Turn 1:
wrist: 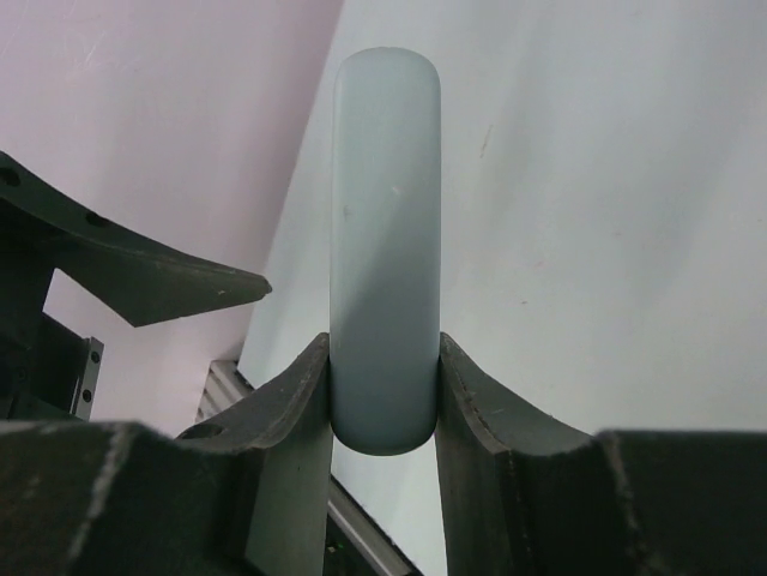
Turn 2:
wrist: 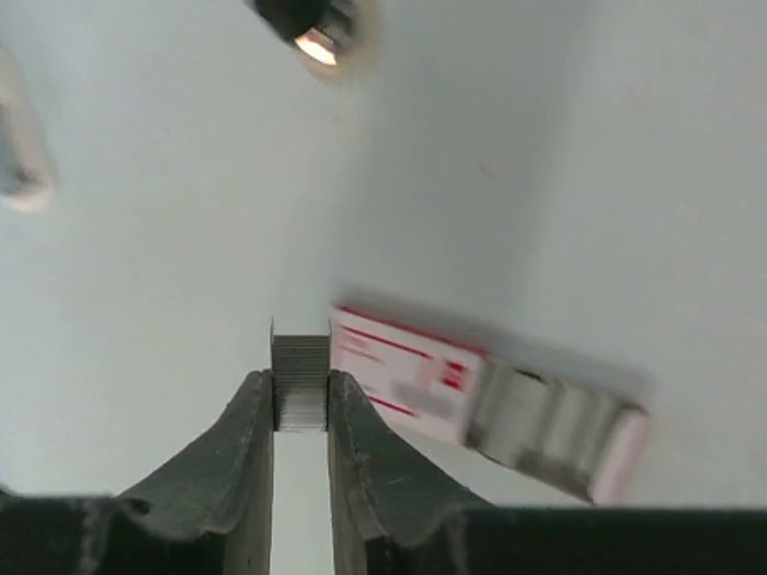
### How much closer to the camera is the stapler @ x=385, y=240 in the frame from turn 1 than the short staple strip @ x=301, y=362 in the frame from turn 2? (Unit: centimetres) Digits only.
2.5

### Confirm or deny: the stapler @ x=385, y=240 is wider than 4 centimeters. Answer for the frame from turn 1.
No.

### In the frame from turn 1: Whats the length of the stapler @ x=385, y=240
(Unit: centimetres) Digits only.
10.3

